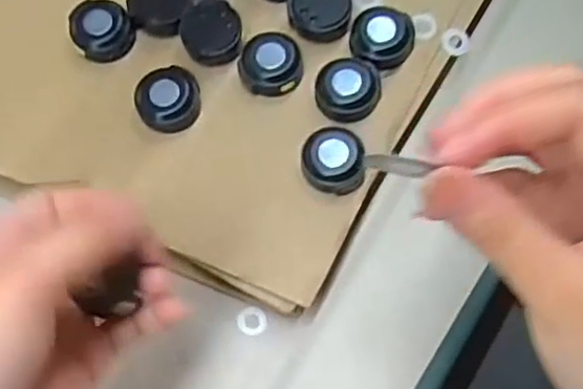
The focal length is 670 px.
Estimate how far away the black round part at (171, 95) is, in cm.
31.8
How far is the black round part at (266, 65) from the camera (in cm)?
32.1
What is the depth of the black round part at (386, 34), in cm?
32.4
